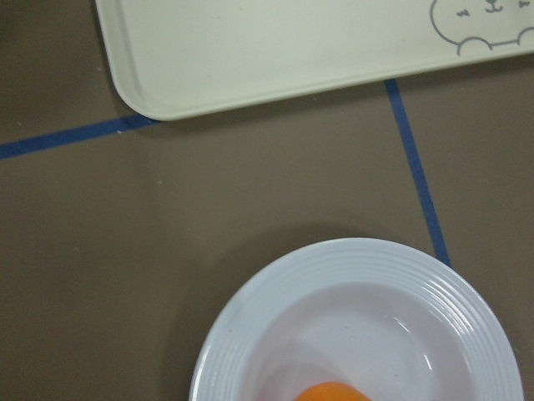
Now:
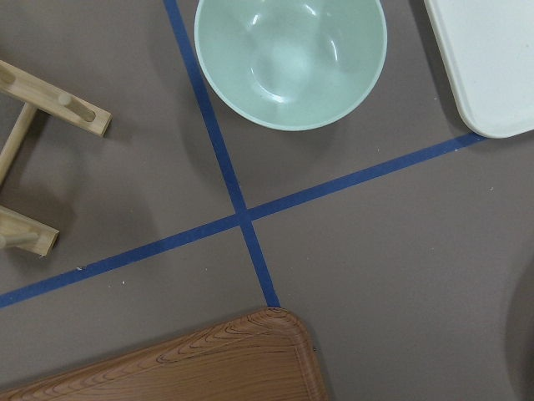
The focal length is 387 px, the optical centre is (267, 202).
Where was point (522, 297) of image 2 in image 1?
[185, 316]
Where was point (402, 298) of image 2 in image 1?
[27, 307]
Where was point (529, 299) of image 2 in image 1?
[193, 319]
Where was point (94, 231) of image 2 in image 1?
out of view
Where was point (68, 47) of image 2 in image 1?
out of view
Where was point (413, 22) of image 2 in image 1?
out of view
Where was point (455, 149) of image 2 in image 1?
[119, 132]
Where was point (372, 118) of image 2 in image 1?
[17, 86]
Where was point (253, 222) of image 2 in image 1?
out of view
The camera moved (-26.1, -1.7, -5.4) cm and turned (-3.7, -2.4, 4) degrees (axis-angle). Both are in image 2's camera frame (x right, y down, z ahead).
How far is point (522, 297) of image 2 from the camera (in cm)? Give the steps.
In image 1: (185, 316)
Lens distortion: small
With the camera's turn undone = (185, 316) rotated by (3.7, 2.4, -4) degrees = (210, 293)
Disparity in x = 210 - 522 = -312 px
Pixels from centre = 210 - 267 = -57 px
Depth = (focal length · move right - pixels from centre · move ahead) / disparity = (387 · (-26.1) - (-57) · (-5.4)) / (-312) = (-10100.7 - 307.8) / (-312) = -10408.5 / (-312) = 33.4 cm
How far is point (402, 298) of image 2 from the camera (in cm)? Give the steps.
In image 1: (27, 307)
Lens distortion: small
With the camera's turn undone = (27, 307) rotated by (3.7, 2.4, -4) degrees = (59, 294)
Disparity in x = 59 - 402 = -343 px
Pixels from centre = 59 - 267 = -208 px
Depth = (focal length · move right - pixels from centre · move ahead) / disparity = (387 · (-26.1) - (-208) · (-5.4)) / (-343) = (-10100.7 - 1123.2) / (-343) = -11223.9 / (-343) = 32.7 cm
